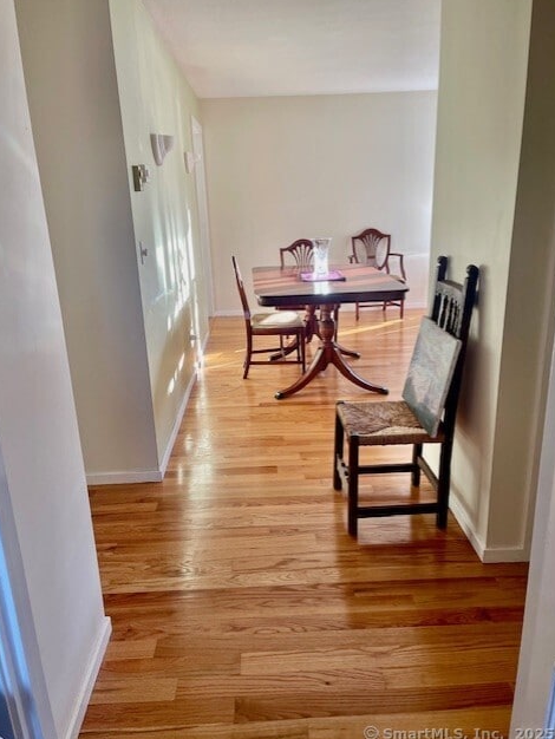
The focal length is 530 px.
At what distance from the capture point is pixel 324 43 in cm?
366

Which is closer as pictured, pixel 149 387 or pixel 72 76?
pixel 72 76

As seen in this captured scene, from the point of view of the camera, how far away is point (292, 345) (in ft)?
15.0

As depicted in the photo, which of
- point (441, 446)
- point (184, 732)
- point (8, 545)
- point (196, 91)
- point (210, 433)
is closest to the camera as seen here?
point (8, 545)

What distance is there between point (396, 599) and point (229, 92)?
5172 millimetres

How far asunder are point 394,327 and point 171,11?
3550 millimetres

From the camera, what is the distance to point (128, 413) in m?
2.61

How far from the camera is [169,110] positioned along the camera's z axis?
11.9 feet

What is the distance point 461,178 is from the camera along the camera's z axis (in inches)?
82.2

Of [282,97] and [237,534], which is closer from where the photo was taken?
[237,534]

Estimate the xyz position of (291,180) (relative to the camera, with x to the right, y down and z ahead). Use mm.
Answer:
(154, -2142, 6028)

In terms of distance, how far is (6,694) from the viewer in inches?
38.5

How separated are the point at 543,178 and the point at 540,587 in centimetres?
125

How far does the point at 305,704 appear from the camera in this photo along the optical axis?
1.47 m

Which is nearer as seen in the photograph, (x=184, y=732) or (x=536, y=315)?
(x=184, y=732)

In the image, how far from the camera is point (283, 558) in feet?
6.75

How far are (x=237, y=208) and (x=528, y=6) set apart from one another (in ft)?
15.7

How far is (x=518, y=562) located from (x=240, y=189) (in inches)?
199

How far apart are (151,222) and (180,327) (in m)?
0.94

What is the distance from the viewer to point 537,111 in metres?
1.58

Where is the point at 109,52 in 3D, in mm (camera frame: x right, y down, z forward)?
(-683, -1288, 2168)

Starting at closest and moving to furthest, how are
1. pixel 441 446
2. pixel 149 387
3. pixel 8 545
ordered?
pixel 8 545
pixel 441 446
pixel 149 387

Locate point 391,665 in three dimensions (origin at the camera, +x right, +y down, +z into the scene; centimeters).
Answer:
(34, 88, 158)
